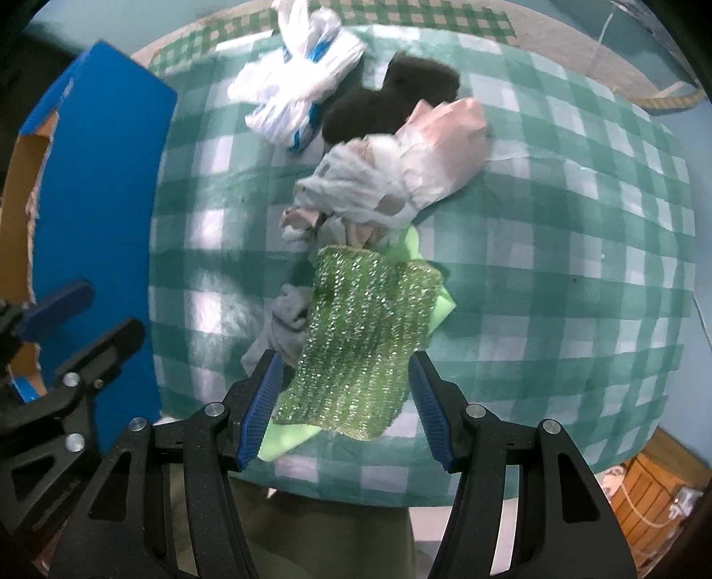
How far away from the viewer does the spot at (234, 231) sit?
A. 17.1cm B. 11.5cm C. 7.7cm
A
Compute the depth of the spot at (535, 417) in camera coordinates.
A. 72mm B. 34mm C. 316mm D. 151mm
D
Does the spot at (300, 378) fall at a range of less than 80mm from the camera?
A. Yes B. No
B
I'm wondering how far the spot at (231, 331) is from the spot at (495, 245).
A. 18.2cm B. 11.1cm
A
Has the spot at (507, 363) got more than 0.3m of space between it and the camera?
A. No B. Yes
A
